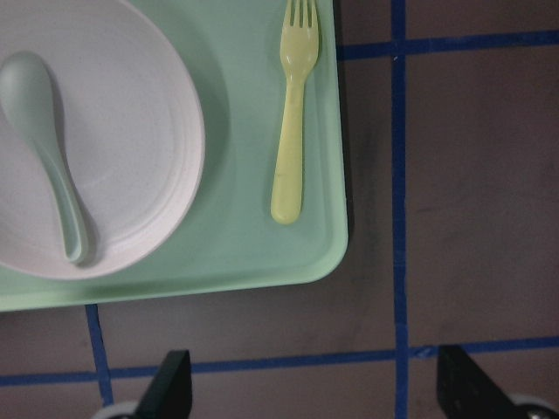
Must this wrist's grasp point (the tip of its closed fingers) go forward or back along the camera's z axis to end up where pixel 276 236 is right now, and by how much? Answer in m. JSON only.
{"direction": "forward", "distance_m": 0.147}

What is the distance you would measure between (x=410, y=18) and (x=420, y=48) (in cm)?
2.1

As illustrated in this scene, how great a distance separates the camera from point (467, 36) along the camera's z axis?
279 millimetres

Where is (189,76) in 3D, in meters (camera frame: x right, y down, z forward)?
(-0.058, -0.086, 0.257)

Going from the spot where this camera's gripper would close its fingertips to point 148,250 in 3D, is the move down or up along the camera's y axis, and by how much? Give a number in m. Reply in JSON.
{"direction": "up", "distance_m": 0.031}

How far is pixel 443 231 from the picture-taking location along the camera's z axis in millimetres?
309

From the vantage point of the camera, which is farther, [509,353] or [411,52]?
[509,353]

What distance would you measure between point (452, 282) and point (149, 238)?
0.763 feet

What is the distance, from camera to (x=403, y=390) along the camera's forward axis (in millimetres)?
339

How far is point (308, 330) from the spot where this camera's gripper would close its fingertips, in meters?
0.170

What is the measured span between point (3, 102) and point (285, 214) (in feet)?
0.678

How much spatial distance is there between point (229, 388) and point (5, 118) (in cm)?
26.4

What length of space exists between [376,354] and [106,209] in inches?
9.48

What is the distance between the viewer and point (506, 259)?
1.032 feet

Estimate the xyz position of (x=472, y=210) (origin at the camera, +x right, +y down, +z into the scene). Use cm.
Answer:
(14.4, 0.0, 30.6)

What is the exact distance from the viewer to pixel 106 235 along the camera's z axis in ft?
0.989

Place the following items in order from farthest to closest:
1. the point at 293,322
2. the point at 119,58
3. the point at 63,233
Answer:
1. the point at 293,322
2. the point at 63,233
3. the point at 119,58

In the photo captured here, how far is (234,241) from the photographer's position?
0.308 metres

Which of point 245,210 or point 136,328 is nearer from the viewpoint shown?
point 245,210

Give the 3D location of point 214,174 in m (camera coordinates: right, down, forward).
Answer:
(-0.048, -0.027, 0.297)

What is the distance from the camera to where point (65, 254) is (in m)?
0.291

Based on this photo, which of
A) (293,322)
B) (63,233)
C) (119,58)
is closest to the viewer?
(119,58)

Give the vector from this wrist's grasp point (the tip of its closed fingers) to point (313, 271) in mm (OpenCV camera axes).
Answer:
(12, -13, 142)

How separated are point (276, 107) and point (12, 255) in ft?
0.714

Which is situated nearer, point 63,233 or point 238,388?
point 63,233

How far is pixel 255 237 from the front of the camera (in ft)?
1.007

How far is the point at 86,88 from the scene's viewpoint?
275 mm
